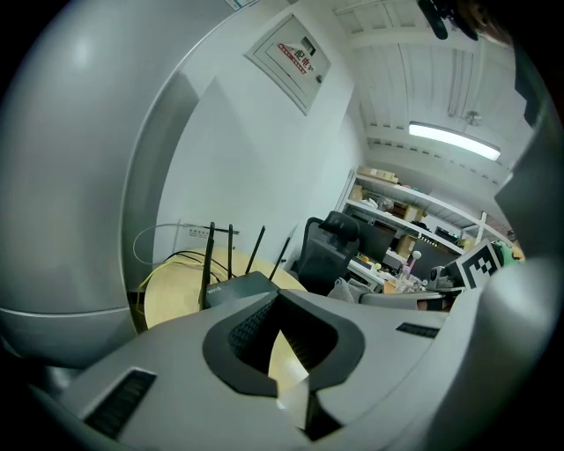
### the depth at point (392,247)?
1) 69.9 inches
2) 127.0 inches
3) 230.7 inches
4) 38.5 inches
1)

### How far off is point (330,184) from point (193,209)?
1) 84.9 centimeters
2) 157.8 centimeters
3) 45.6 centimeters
2)

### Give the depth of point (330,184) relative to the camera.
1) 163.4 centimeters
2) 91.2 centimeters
1)

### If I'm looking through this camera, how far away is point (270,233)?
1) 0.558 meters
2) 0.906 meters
2)

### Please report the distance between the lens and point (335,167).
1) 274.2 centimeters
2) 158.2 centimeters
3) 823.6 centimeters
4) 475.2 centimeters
2)

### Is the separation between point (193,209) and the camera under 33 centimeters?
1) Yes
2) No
2)

